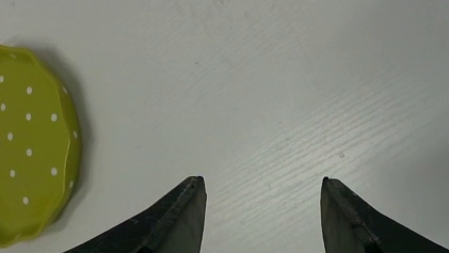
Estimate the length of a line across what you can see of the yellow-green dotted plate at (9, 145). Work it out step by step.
True size ≈ 19.0 cm
Edges: (7, 46), (7, 246)
Size in pixels = 246 − 46 = 200 px
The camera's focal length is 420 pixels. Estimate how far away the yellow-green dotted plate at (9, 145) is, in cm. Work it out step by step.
Depth = focal length × true size ÷ size in pixels = 420 × 19.0 ÷ 200 = 39.9 cm
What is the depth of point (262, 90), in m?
0.31
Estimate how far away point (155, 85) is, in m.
0.35
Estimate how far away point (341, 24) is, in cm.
29.0
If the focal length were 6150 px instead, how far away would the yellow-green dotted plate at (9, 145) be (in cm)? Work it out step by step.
Depth = focal length × true size ÷ size in pixels = 6150 × 19.0 ÷ 200 = 584.2 cm
